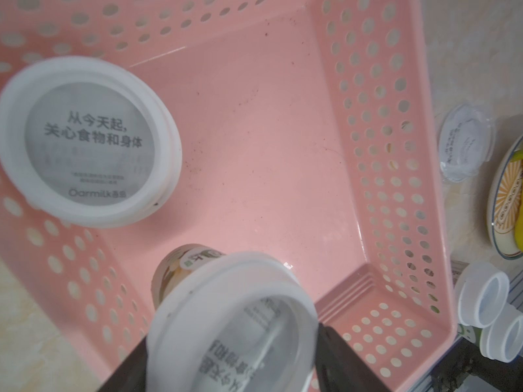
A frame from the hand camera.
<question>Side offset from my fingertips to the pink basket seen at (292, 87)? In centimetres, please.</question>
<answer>right 5.2</answer>
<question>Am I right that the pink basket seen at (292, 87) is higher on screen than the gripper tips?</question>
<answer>yes</answer>
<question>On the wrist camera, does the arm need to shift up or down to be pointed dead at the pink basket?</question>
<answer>up</answer>
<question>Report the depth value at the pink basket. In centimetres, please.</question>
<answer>19.7</answer>
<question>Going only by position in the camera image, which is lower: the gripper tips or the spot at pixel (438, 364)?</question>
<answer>the spot at pixel (438, 364)</answer>
